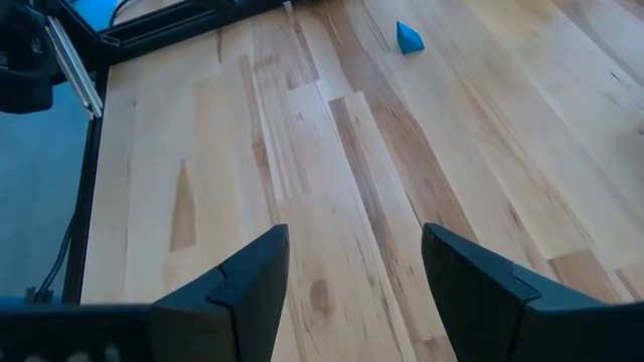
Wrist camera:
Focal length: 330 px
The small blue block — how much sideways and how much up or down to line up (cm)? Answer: 9.0 centimeters right; 7.7 centimeters up
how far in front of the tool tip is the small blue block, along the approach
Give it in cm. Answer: 34.6 centimeters
